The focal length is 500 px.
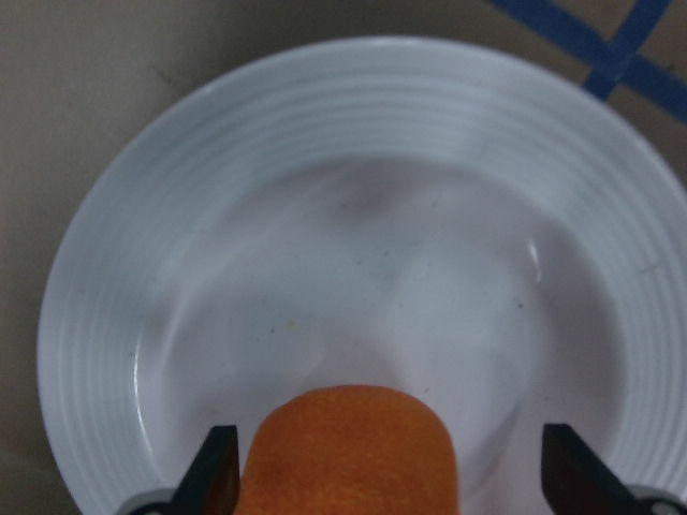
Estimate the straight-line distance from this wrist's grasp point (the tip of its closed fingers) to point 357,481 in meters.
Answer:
0.020

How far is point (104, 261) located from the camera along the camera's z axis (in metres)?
0.146

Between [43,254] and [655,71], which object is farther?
[43,254]

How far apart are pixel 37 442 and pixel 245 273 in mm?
118

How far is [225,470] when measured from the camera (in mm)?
132

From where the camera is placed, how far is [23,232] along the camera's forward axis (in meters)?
0.176

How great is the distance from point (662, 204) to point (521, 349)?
6.6 cm

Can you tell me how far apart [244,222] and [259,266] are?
16mm

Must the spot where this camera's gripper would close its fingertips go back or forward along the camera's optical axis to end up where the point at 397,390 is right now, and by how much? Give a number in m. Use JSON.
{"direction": "forward", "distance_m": 0.020}

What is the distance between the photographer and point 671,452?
15.6 centimetres

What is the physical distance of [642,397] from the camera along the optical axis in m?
0.157

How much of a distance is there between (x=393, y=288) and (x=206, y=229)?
0.213 ft

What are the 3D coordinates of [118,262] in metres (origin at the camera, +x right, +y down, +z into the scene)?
(-0.068, 0.001, 0.148)

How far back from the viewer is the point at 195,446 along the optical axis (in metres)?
0.174

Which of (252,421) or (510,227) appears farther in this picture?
(252,421)

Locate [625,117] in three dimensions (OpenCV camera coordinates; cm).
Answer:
(8.8, -4.5, 15.6)

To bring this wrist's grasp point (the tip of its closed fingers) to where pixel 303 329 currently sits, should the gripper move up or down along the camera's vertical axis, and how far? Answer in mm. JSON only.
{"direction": "up", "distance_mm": 33}

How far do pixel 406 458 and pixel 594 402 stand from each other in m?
0.069

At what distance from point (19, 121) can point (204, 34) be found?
0.227 feet

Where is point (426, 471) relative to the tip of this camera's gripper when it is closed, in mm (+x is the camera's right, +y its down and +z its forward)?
(12, 7, -9)

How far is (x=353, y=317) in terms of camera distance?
173mm

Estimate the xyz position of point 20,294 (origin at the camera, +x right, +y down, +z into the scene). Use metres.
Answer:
(-0.120, 0.013, 0.183)

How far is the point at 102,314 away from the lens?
0.152m

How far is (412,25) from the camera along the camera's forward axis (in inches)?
5.89

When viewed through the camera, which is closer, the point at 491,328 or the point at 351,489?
the point at 351,489
